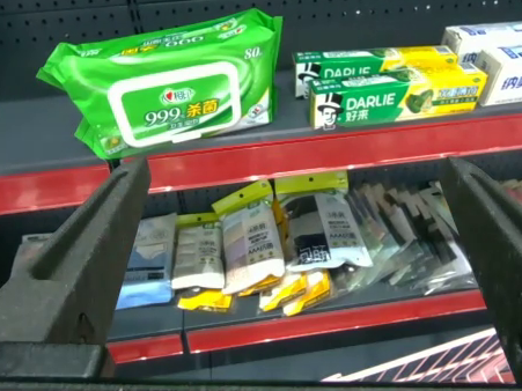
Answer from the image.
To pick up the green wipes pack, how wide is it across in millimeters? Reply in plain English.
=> The green wipes pack is roughly 107 millimetres across.
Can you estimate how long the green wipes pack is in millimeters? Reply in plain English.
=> The physical length of the green wipes pack comes to roughly 189 millimetres.
